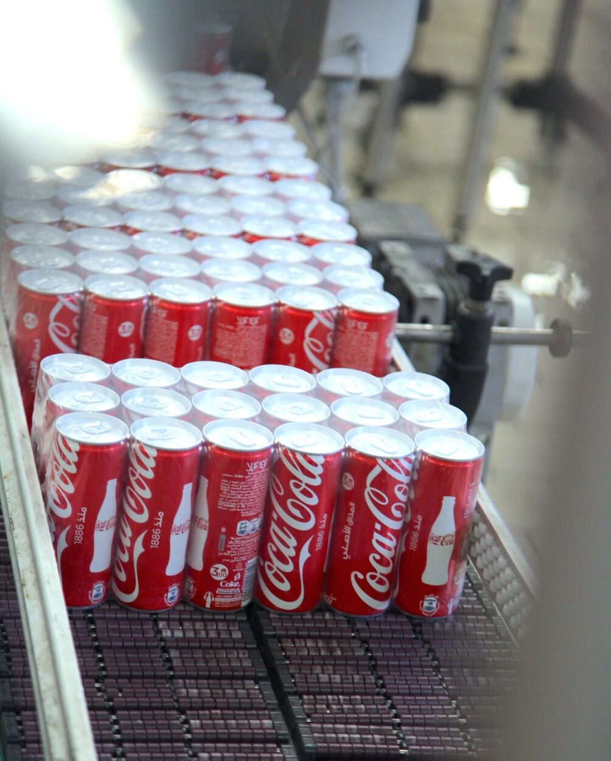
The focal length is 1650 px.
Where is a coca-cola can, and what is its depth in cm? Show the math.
Location: (157, 513)
Opposite edges: (143, 609), (169, 419)
Size in pixels = √((169 - 143)² + (609 - 419)²) = 192 px
True size ≈ 13.6 cm
Depth = focal length × true size / size in pixels = 1650 × 13.6 / 192 = 116.9 cm
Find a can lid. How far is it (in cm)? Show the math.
Location: (92, 428)
Opposite edges: (55, 424), (128, 432)
Size in pixels = √((128 - 55)² + (432 - 424)²) = 73 px
True size ≈ 5.3 cm
Depth = focal length × true size / size in pixels = 1650 × 5.3 / 73 = 119.8 cm
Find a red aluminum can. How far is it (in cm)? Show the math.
Location: (86, 502)
Opposite edges: (81, 607), (89, 413)
Size in pixels = √((89 - 81)² + (607 - 413)²) = 194 px
True size ≈ 13.8 cm
Depth = focal length × true size / size in pixels = 1650 × 13.8 / 194 = 117.4 cm
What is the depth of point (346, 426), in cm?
122.8
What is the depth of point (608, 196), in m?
0.57
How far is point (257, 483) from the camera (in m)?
1.16
